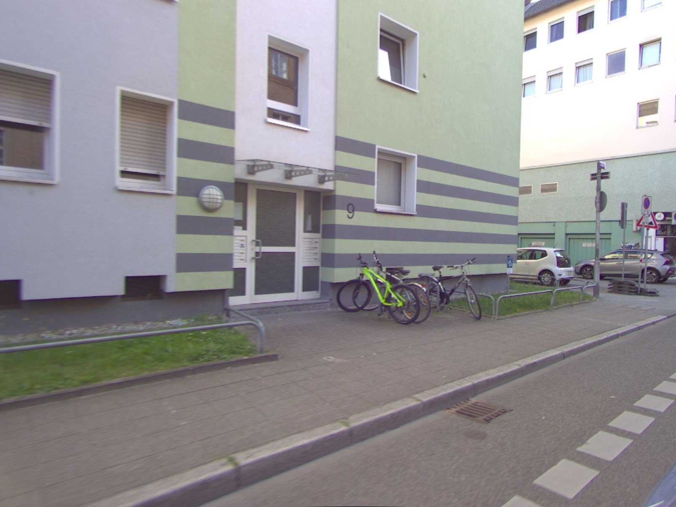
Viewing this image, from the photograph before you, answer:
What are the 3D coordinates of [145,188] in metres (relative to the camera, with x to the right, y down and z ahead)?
(-2.75, -0.90, 6.11)

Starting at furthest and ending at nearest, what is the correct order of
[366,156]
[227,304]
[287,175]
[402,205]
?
[402,205] → [366,156] → [287,175] → [227,304]

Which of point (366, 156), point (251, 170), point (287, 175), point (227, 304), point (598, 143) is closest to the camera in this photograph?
point (227, 304)

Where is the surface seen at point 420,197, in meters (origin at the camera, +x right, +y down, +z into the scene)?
(1.94, -1.26, 9.76)

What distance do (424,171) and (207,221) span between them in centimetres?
535

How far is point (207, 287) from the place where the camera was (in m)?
6.89

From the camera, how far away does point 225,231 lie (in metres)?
6.90

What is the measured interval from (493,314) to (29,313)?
7607 millimetres

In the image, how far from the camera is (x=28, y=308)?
5533 millimetres

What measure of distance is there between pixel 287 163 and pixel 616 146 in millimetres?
22249

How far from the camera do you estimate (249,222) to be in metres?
7.65

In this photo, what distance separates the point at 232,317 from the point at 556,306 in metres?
7.29

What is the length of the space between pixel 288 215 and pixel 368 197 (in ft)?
5.83

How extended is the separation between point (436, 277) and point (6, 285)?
6.95 meters

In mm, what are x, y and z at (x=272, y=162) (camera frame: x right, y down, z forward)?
(-1039, -1383, 6689)

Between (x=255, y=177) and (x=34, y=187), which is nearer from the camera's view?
(x=34, y=187)

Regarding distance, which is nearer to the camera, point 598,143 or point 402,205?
point 402,205

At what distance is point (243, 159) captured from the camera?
7.10m

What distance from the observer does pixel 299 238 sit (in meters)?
8.29

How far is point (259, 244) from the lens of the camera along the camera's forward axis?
306 inches

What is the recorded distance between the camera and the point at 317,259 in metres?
8.56

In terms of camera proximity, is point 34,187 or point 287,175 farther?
point 287,175

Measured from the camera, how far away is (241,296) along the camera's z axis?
7577mm
